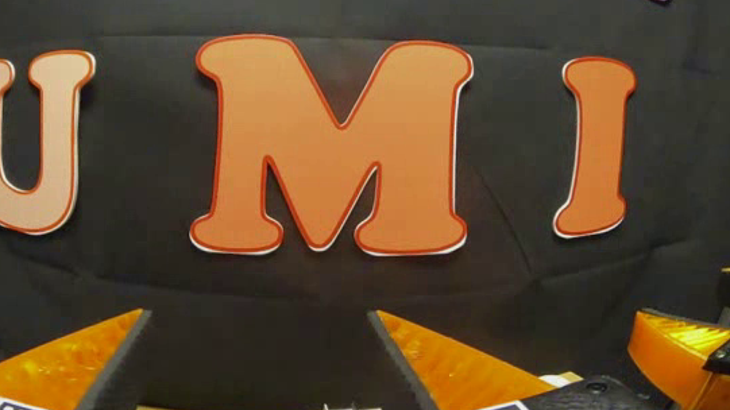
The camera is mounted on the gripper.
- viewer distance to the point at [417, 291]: 477 millimetres
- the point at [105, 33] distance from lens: 384 millimetres
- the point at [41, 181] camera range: 398 millimetres
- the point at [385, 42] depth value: 424 millimetres
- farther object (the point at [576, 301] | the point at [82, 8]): the point at [576, 301]
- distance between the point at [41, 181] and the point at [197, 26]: 281 millimetres
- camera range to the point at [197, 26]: 400 millimetres
